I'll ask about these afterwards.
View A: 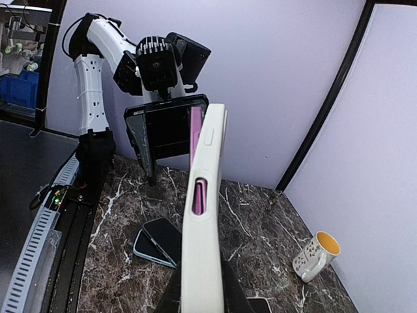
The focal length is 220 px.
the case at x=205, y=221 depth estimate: 7.4 cm.
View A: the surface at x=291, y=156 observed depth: 92.1 cm.
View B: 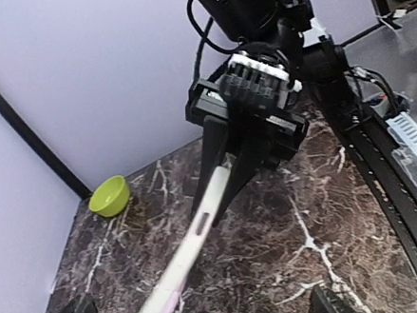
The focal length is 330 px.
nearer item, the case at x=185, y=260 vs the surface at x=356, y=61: The case at x=185, y=260.
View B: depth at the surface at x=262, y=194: 56.1 cm.
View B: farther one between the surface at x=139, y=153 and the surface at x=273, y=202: The surface at x=139, y=153.
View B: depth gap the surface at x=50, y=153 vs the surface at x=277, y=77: 72.7 cm.
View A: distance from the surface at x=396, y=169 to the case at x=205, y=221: 71.8 cm.
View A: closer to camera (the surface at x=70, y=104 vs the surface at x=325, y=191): The surface at x=70, y=104.
